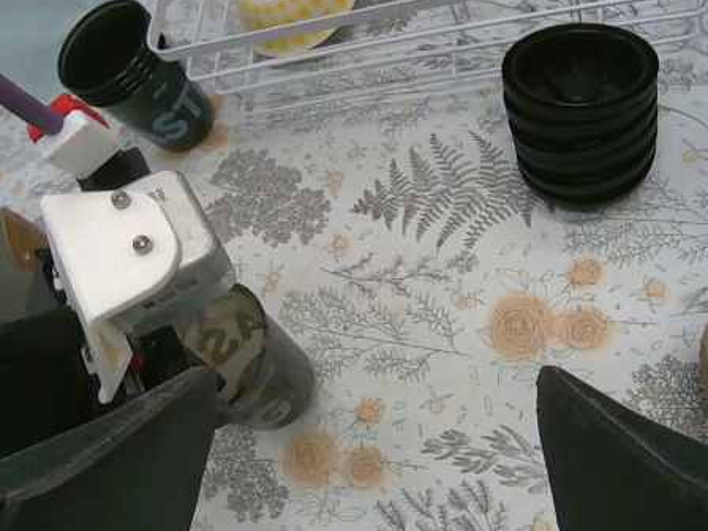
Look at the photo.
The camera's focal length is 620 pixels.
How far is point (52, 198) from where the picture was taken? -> 7.9 inches
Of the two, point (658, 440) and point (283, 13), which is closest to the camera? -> point (658, 440)
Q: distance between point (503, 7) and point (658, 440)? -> 19.3 inches
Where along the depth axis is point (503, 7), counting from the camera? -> 20.3 inches
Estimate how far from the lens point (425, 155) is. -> 19.2 inches
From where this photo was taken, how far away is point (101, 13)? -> 20.6 inches
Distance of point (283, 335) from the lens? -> 15.1 inches
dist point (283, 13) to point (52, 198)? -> 15.1 inches
